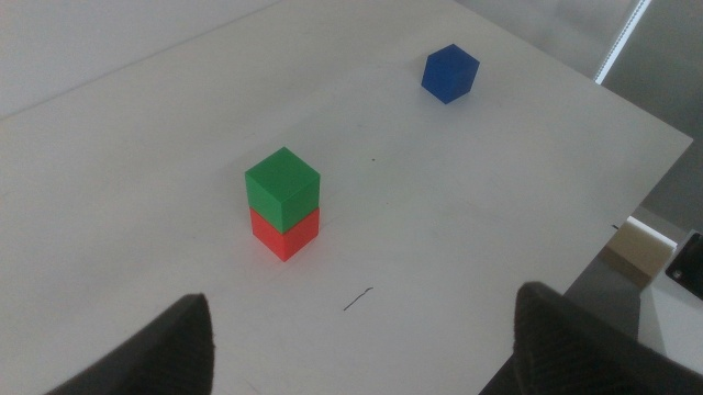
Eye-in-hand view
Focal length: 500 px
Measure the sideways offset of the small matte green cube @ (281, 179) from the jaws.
6.8 cm left
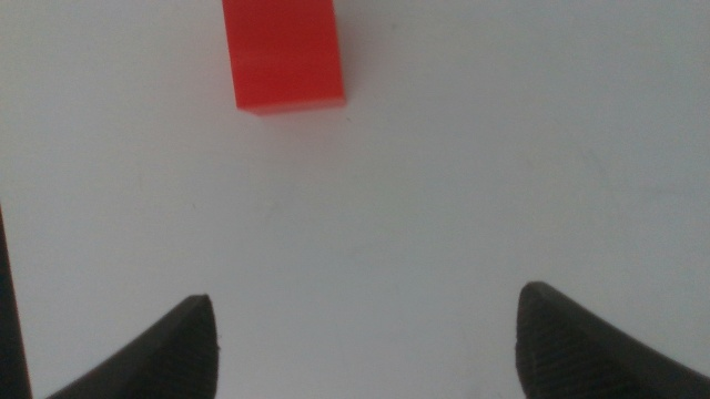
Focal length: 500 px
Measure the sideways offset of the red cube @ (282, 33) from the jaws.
3.7 cm left
